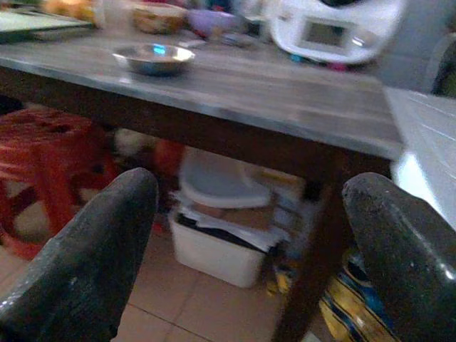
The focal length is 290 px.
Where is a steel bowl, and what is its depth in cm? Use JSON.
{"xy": [169, 62], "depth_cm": 46.9}
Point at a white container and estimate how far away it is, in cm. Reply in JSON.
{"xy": [235, 263], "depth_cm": 87.7}
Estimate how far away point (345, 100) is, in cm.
48.0
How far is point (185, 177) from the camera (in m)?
0.939
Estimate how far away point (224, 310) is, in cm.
87.6
